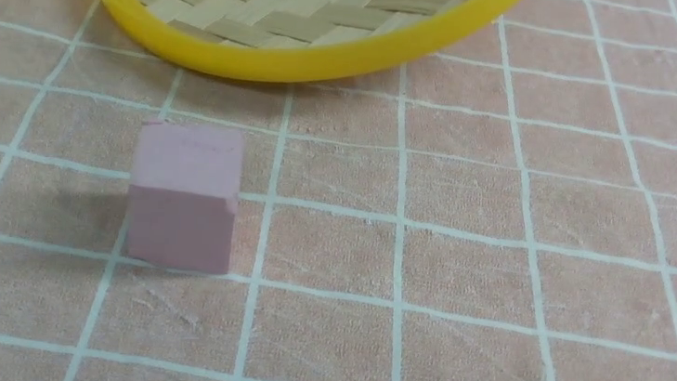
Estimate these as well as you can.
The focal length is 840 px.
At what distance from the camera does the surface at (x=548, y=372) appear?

I'd say 27.2 centimetres.

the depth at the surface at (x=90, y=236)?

Roughly 28.1 centimetres from the viewpoint.

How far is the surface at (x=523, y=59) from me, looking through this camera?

41.0 centimetres.

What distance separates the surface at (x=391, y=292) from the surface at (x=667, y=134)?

The distance is about 16.7 centimetres.

